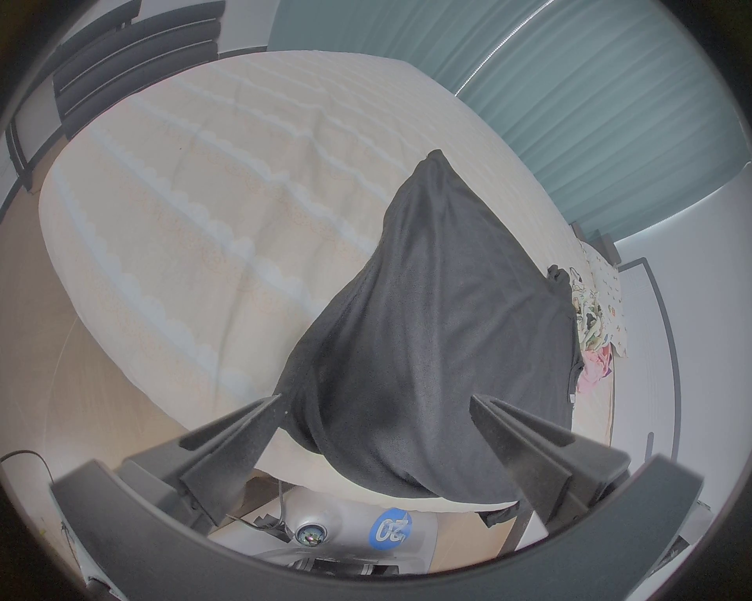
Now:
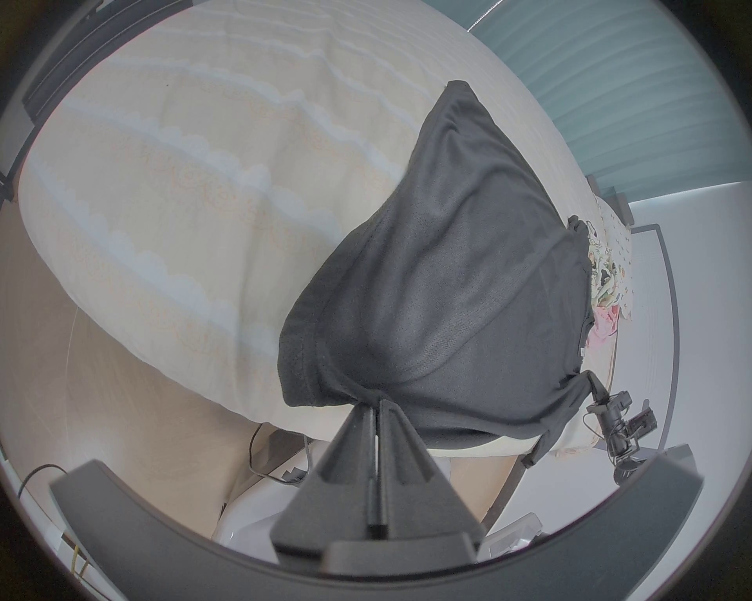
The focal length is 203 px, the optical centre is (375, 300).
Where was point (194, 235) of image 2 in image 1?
[190, 290]
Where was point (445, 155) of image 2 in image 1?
[412, 225]
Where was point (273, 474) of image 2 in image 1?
[245, 518]
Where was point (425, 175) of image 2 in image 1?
[389, 246]
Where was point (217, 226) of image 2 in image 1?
[209, 285]
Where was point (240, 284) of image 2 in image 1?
[222, 334]
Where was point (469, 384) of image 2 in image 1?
[432, 439]
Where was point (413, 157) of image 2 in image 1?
[382, 229]
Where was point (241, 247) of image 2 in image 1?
[226, 304]
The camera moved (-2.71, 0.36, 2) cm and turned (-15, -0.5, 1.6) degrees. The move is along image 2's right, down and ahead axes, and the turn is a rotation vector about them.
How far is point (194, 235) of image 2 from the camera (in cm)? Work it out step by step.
Match in image 1: (190, 290)
Lens distortion: too large to triangulate
Depth ≈ 8.5 cm
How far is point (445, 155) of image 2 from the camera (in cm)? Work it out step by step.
Match in image 1: (412, 225)
Lens distortion: too large to triangulate
Depth ≈ 15.9 cm
